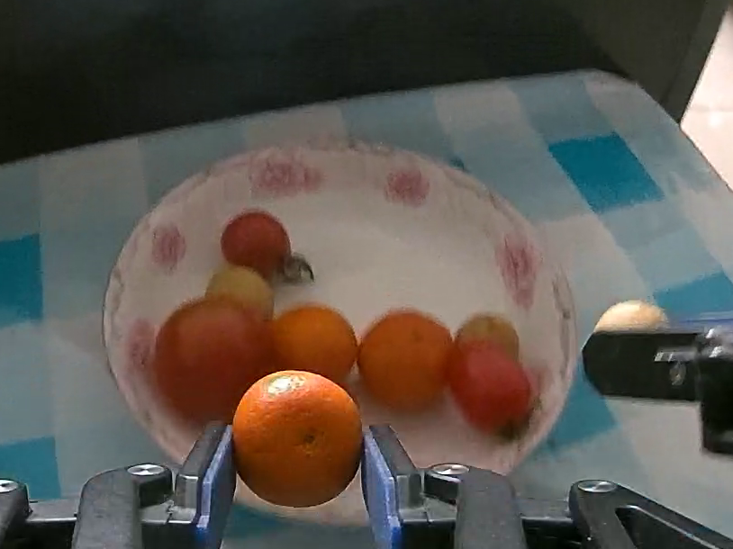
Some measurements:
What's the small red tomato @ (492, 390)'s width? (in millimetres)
Somewhere near 26 mm.
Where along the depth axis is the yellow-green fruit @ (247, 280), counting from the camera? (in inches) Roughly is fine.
Looks like 10 in.
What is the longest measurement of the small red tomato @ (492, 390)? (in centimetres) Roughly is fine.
Best guess, 4 cm.
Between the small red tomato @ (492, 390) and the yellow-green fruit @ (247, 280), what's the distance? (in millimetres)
About 101 mm apart.
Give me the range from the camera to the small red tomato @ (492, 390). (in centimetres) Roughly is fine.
The camera is 22 cm from the small red tomato @ (492, 390).
